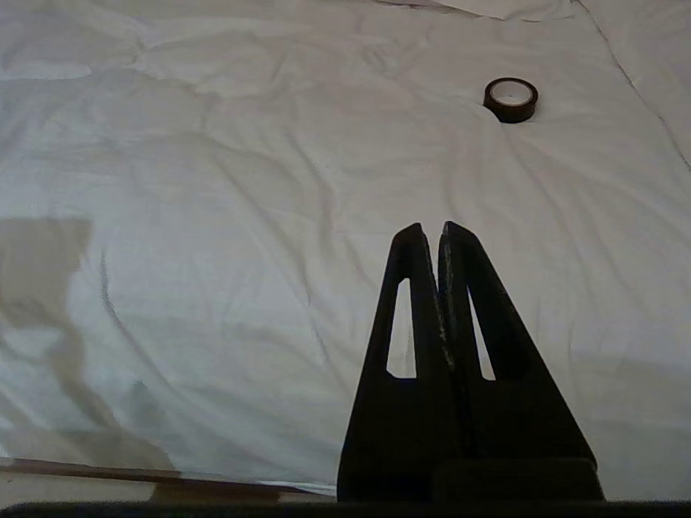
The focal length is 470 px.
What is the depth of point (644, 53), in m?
0.502
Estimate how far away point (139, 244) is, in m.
0.341
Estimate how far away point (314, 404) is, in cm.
34.8
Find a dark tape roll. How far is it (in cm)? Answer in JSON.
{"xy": [509, 101], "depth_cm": 47.3}
